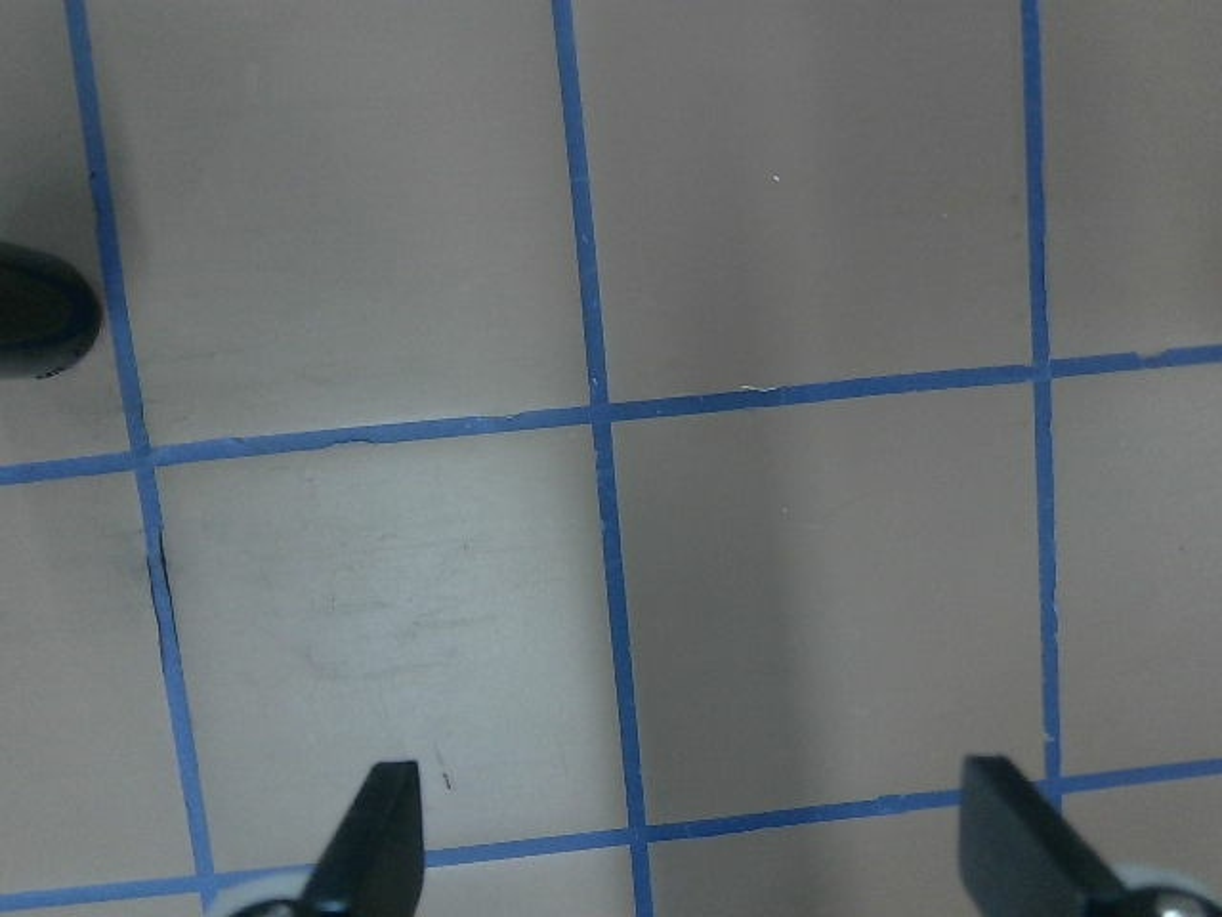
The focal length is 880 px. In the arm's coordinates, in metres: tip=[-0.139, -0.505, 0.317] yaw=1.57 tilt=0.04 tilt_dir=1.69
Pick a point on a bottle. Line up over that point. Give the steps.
Bottle: at (48, 304)
Going straight down, the gripper lands at: (616, 509)
Error right in the image ~ -0.265 m
Error up in the image ~ 0.108 m
Image right, in the arm's axes = (cos(yaw), sin(yaw)) = (cos(1.57), sin(1.57)) = (0.001, 1.000)
Image up, in the arm's axes = (-sin(yaw), cos(yaw)) = (-1.000, 0.001)
Move = error right * image right + error up * image up = -0.265 * (0.001, 1.000) + 0.108 * (-1.000, 0.001) = (-0.108, -0.265) m
Target = tip + move = (-0.139, -0.505) + (-0.108, -0.265) = (-0.247, -0.770) m
Length of the move = sqrt((-0.108)**2 + (-0.265)**2) = 0.286 m
Lined up to begin with (within 0.02 m)? 0.286 >= 0.02, so no
